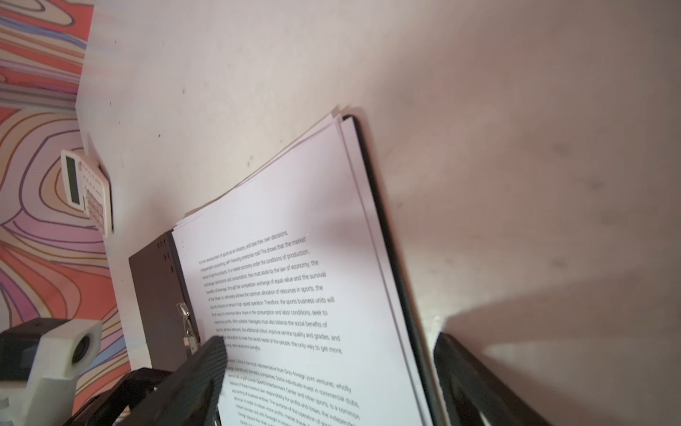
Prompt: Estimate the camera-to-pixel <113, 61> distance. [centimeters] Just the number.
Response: 32.6

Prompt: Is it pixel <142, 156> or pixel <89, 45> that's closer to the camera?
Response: pixel <142, 156>

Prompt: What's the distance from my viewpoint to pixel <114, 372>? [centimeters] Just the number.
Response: 59.1

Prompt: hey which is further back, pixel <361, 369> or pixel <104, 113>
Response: pixel <104, 113>

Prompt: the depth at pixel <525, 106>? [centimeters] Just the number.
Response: 7.1

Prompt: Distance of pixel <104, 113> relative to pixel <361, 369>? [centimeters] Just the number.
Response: 52.8

